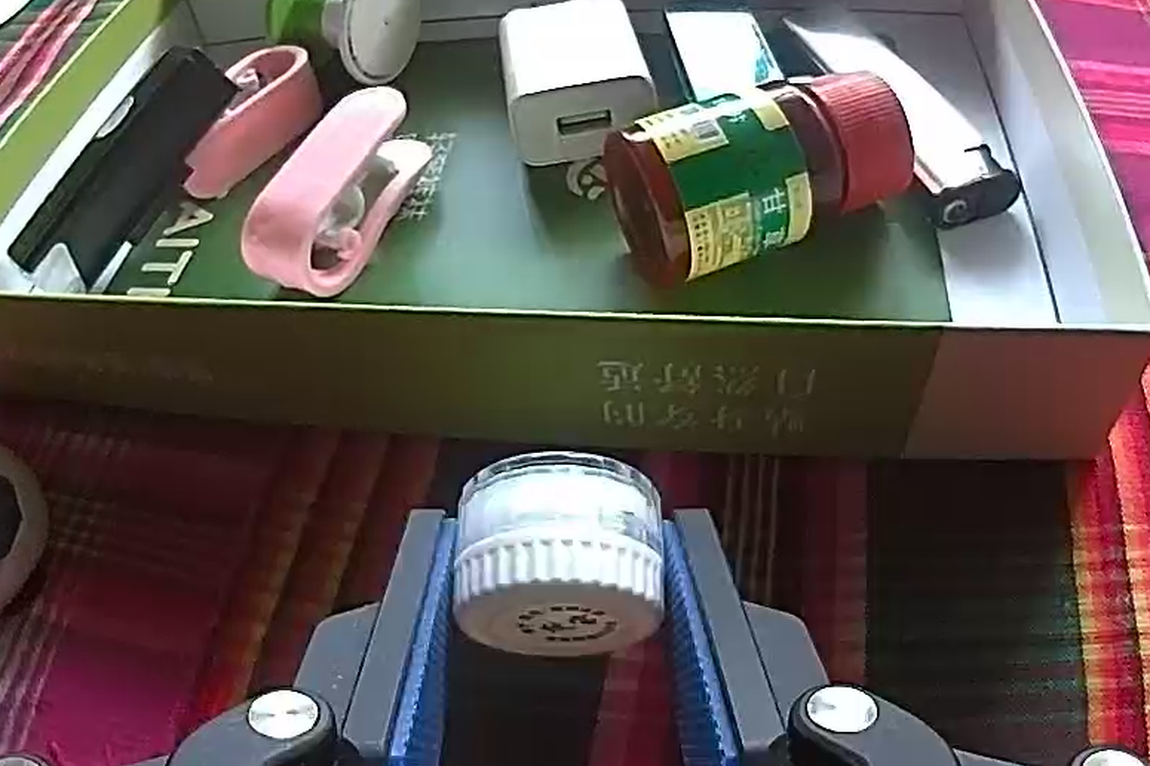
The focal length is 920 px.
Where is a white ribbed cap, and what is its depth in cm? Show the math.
Position in the image: (558, 535)
Edges: (457, 555), (661, 555)
Size in pixels = 661 - 457 = 204 px
True size: about 2.5 cm
Distance = focal length * true size / size in pixels = 920 * 2.5 / 204 = 11.3 cm
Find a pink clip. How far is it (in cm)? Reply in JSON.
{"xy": [328, 207], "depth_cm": 17.7}
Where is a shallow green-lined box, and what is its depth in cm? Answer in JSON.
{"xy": [500, 313], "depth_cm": 13.1}
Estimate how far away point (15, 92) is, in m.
0.289
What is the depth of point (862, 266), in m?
0.175
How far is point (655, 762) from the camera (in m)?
0.120
